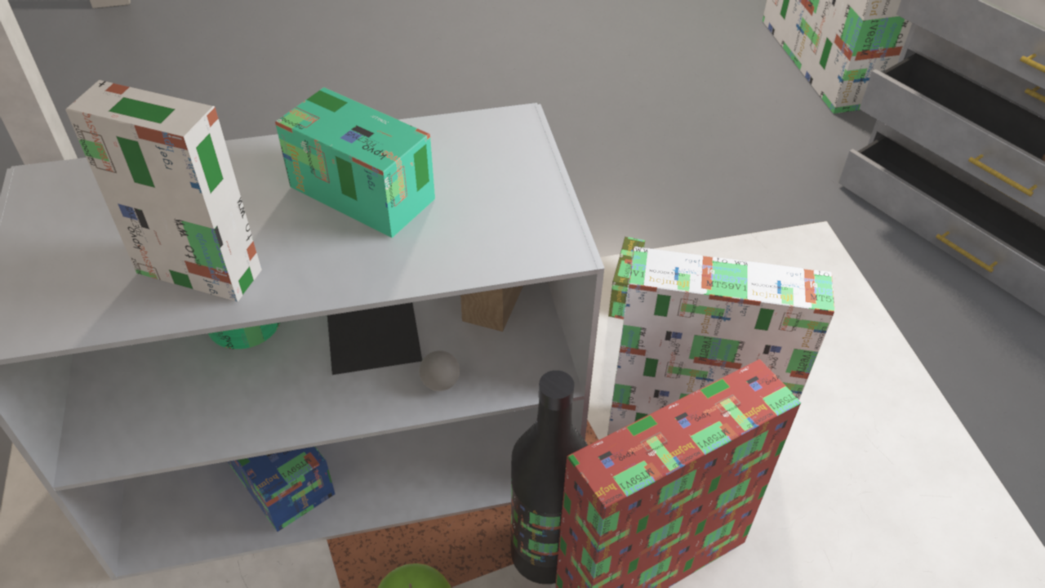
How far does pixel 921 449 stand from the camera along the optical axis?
1.083m

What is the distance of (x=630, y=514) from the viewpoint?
769 mm

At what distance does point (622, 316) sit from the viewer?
1211 mm

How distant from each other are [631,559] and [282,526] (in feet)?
1.287

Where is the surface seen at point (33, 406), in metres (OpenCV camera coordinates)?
(-0.435, 0.100, 0.808)

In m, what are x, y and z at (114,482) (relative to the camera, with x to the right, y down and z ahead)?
(-0.448, 0.207, 0.998)

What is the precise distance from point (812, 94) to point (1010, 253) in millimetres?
815

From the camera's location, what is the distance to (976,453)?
3.543 feet

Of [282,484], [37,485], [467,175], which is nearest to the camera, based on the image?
[467,175]

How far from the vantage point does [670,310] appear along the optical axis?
900mm

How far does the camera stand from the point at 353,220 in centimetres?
80.4

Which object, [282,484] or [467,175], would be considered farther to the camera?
[282,484]

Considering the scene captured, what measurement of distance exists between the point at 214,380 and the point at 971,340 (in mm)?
1723

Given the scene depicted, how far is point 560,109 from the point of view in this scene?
2.593 meters

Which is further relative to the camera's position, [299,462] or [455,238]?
[299,462]

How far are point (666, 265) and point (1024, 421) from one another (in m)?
1.360

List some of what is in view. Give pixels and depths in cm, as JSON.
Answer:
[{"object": "bottle", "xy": [542, 479], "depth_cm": 82.1}]

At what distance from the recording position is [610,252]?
7.221 ft
